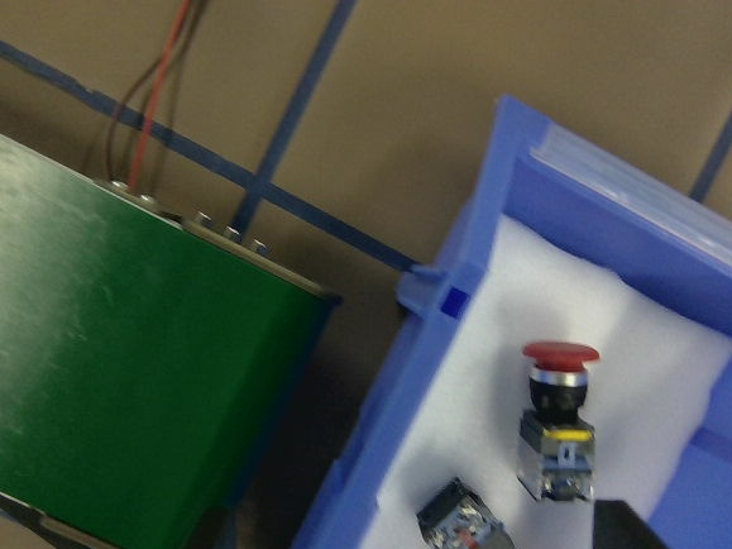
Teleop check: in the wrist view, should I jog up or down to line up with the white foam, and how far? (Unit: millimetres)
up 5 mm
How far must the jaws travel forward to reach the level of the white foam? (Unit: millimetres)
179 mm
